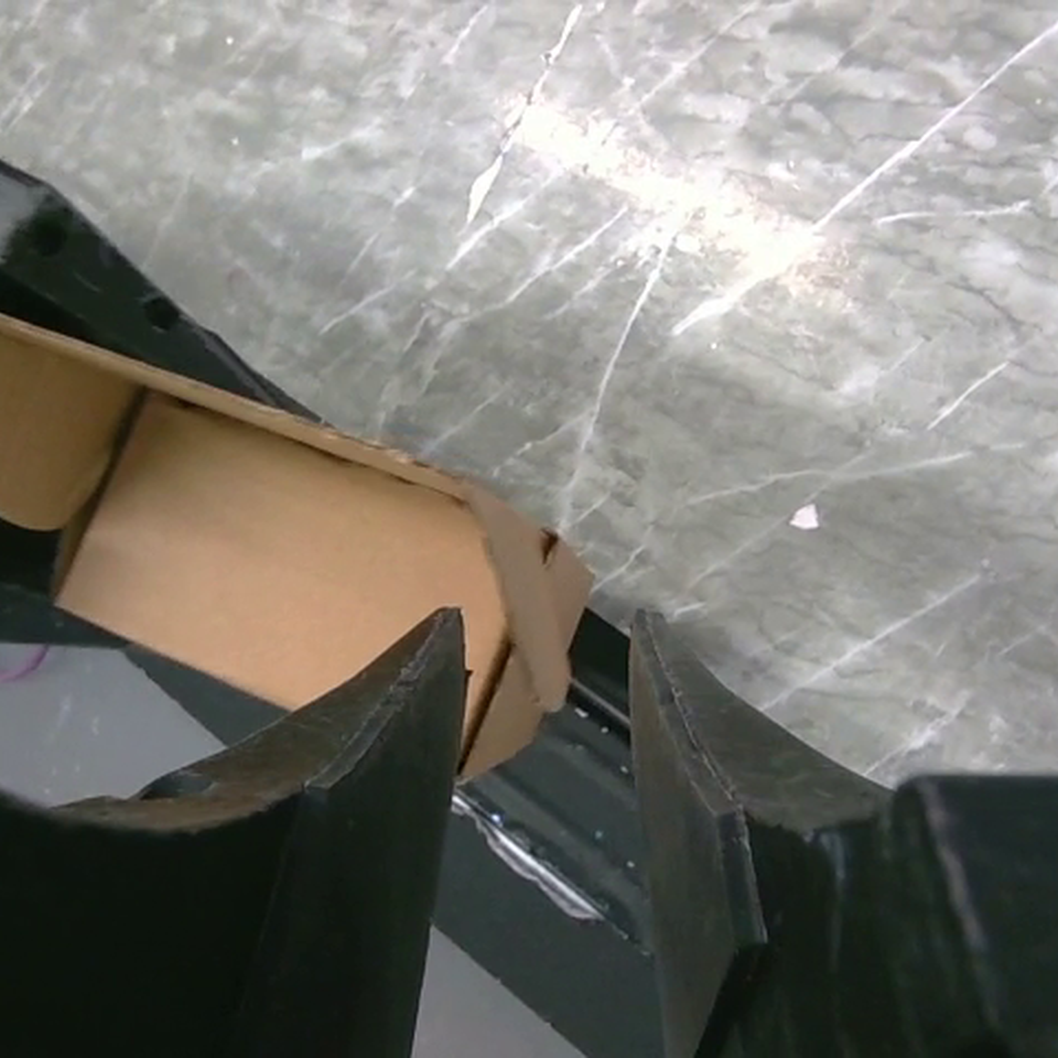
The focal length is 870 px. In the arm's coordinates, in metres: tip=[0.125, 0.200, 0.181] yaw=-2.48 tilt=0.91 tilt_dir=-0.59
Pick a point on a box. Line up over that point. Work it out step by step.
Box: pixel (261, 545)
Spot straight below the gripper: (746, 565)
Error right in the image ≈ -0.082 m
Error up in the image ≈ 0.012 m
Image right, in the arm's axes = (cos(yaw), sin(yaw)) = (cos(-2.48), sin(-2.48)) = (-0.789, -0.614)
Image up, in the arm's axes = (-sin(yaw), cos(yaw)) = (0.614, -0.789)
Move = error right × image right + error up × image up = -0.082 × (-0.789, -0.614) + 0.012 × (0.614, -0.789) = (0.072, 0.041) m
New position = tip + move = (0.125, 0.200) + (0.072, 0.041) = (0.197, 0.241) m
Distance to move = √(0.072² + 0.041²) = 0.083 m
Lined up before moving (within 0.02 m)? 0.083 ≥ 0.02, so no
